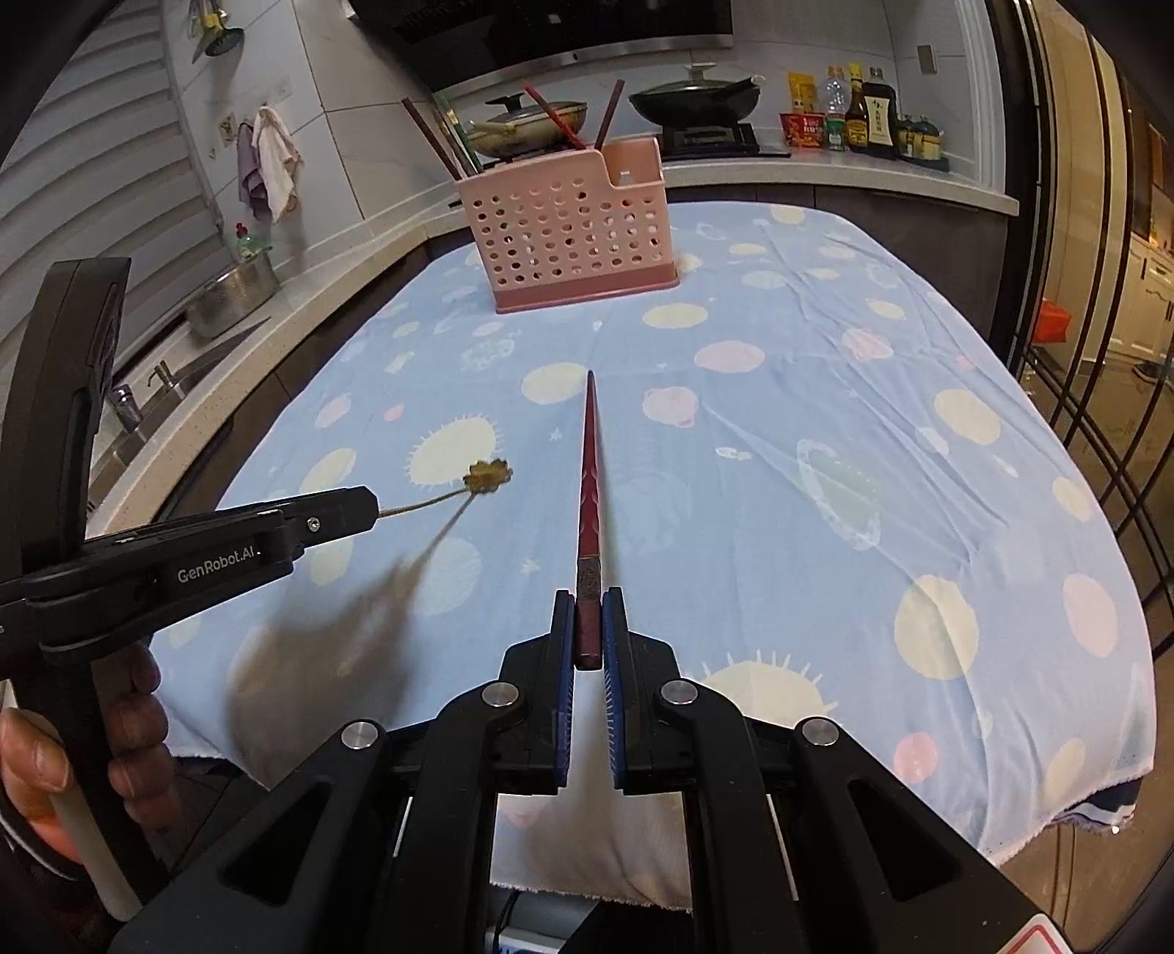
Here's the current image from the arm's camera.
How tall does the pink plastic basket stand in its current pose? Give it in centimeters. 13.2
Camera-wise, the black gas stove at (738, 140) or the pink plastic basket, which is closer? pink plastic basket
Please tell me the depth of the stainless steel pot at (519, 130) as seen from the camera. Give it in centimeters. 77.7
